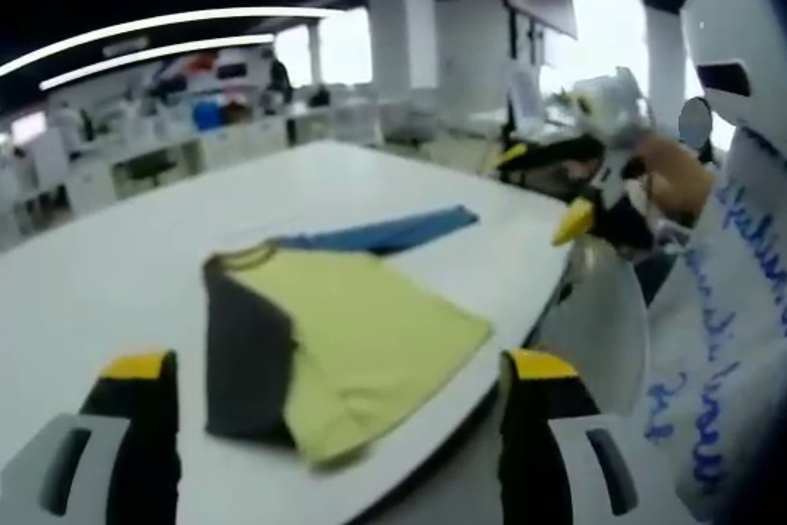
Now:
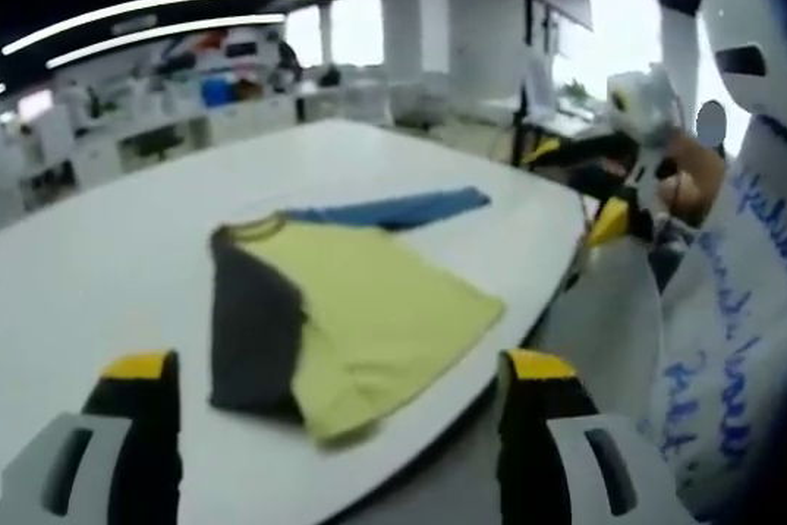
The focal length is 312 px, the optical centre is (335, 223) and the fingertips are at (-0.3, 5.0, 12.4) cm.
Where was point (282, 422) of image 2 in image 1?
[275, 447]
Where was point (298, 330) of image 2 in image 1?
[289, 358]
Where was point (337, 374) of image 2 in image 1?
[329, 400]
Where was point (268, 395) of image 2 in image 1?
[262, 422]
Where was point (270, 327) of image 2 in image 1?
[262, 356]
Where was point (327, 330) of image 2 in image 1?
[318, 357]
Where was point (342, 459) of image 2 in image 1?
[335, 482]
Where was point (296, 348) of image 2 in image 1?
[288, 375]
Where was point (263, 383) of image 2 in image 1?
[255, 410]
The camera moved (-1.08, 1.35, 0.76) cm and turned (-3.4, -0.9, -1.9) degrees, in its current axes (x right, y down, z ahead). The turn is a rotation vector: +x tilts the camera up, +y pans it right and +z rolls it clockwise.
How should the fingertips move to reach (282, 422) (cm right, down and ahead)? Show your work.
Match in image 1: (275, 447)
Lens distortion: too large to triangulate
Estimated depth ~ 26.3 cm
Right of the camera ~ -5.3 cm
Down from the camera ~ 19.8 cm
Offset = (right, down, depth) - fingertips = (-5.3, 19.8, 26.3) - (-0.3, 5.0, 12.4) = (-5.0, 14.8, 13.9) cm
If I closed now, would that point be between the fingertips? no
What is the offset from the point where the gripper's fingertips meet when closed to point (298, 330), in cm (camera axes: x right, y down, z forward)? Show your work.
Match in image 1: (289, 358)
Lens distortion: small
Corrected for the turn = (289, 358) rotated by (3.4, 0.9, 1.9) degrees = (291, 335)
Parallax in x = 291 - 298 = -7 px, too small to triangulate
Estimated depth ~ 35.1 cm
Right of the camera ~ -4.4 cm
Down from the camera ~ 12.6 cm
Offset = (right, down, depth) - fingertips = (-4.4, 12.6, 35.1) - (-0.3, 5.0, 12.4) = (-4.1, 7.6, 22.7) cm
If I closed now, would that point be between the fingertips? no
